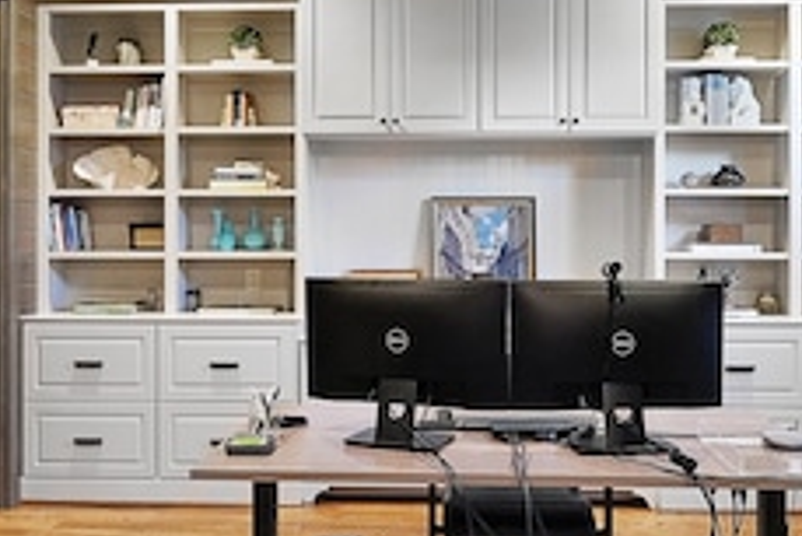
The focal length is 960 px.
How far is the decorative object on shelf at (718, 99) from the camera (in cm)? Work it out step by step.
Edge pixels: (677, 103), (761, 104)
True size ≈ 39.6 cm
Size in the image = √((761 - 677)² + (104 - 103)²) = 84 px
Distance from the camera = focal length · true size / size in the image = 960 · 39.6 / 84 = 452.6 cm
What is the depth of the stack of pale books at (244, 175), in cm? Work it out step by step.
Edge pixels: (209, 177), (281, 177)
True size ≈ 34.6 cm
Size in the image = 281 - 209 = 72 px
Distance from the camera = focal length · true size / size in the image = 960 · 34.6 / 72 = 461.3 cm
